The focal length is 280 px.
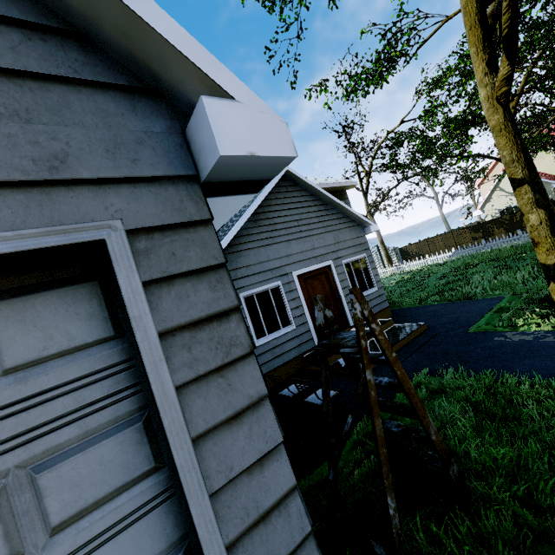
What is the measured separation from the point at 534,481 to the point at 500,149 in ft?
21.8

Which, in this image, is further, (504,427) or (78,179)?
(504,427)

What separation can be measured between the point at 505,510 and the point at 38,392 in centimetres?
366

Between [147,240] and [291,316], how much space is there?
6.66m

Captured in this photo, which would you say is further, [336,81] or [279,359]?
[336,81]

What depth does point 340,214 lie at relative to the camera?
32.1ft

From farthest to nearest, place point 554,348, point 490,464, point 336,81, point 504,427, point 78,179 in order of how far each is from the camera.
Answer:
point 336,81 > point 554,348 > point 504,427 > point 490,464 > point 78,179

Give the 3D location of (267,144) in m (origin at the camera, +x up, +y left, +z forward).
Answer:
(0.70, 0.05, 1.47)

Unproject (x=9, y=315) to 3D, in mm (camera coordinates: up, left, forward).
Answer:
(-149, 1060, 1100)

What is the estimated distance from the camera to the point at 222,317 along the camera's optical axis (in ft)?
4.74

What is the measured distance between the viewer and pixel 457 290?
34.8 ft

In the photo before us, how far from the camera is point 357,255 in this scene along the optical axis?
32.3 ft

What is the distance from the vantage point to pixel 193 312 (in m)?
1.36

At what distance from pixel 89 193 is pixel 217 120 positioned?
2.19 feet

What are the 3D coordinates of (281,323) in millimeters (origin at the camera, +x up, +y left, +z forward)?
(-1274, -107, 7621)

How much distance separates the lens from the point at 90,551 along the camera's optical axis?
109cm

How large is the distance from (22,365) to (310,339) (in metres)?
7.31

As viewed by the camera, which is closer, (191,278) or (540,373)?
(191,278)

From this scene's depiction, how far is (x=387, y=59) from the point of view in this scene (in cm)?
984

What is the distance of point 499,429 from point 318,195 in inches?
298

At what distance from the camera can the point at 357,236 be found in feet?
33.0

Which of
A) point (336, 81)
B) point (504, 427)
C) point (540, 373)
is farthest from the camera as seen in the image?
point (336, 81)

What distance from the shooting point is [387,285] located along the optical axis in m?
18.5
